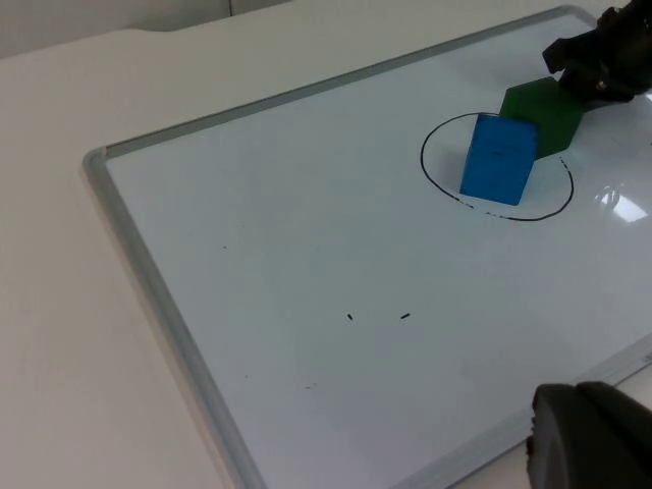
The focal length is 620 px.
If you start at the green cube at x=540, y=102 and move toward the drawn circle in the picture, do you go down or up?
Down.

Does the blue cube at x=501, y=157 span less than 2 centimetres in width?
No.

